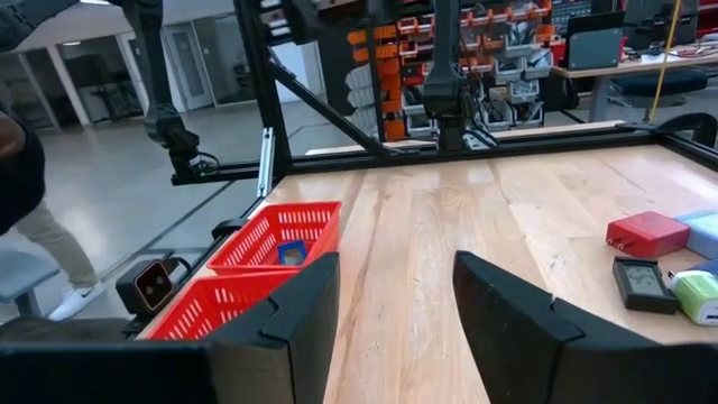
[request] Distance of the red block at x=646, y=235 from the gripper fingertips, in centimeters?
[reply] I estimate 37.8 centimeters.
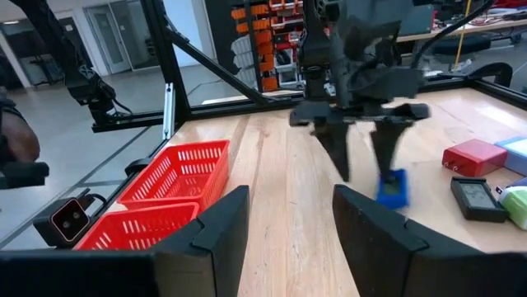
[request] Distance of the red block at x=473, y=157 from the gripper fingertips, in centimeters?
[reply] I estimate 34.2 centimeters.
